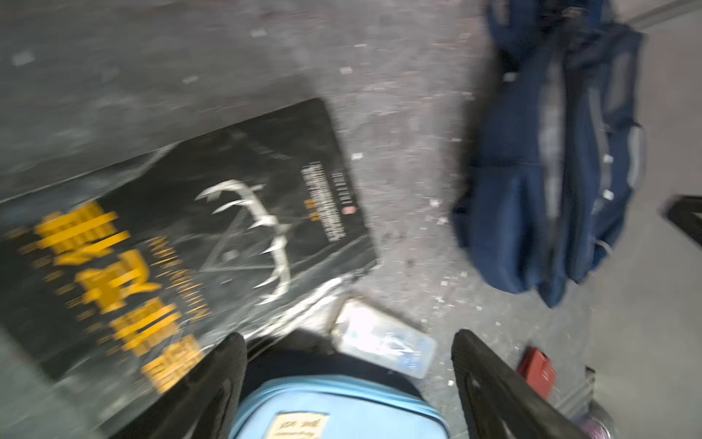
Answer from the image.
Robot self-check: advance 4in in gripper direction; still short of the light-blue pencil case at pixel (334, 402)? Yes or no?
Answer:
no
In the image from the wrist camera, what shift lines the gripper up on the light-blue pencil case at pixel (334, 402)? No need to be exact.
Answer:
left 0in, down 5in
